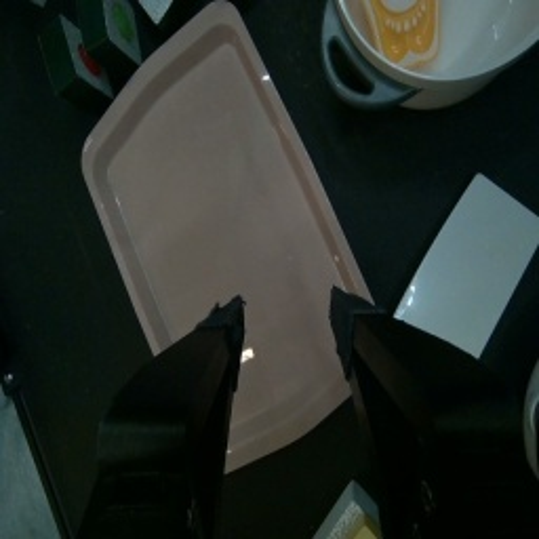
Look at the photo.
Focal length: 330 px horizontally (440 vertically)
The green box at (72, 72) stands 3.6 cm high.
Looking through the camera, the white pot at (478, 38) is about 19.6 cm away.
